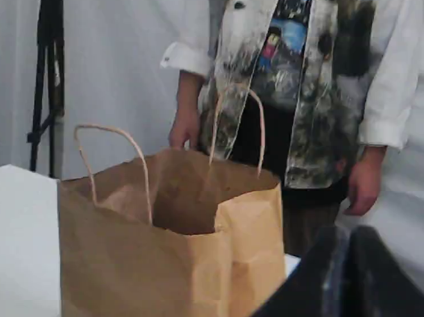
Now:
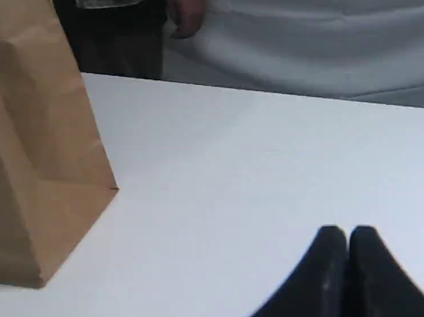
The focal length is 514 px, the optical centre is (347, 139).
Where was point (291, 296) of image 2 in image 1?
on the gripper
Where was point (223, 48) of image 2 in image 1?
[386, 221]
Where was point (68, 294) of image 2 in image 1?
out of view
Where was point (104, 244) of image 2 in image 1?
out of view
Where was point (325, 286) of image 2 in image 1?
on the gripper
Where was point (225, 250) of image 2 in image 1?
out of view
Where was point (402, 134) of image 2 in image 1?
out of view
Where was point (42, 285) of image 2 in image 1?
out of view
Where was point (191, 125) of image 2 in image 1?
hidden
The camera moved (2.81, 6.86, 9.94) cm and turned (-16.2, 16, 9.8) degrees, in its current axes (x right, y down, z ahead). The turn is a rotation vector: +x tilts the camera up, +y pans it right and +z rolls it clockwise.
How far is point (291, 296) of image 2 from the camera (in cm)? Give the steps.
In image 1: it moves with the camera, so can't triangulate
Depth ≈ 8.2 cm
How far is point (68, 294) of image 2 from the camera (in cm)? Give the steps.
In image 1: out of view, so can't triangulate
Depth ≈ 46.6 cm
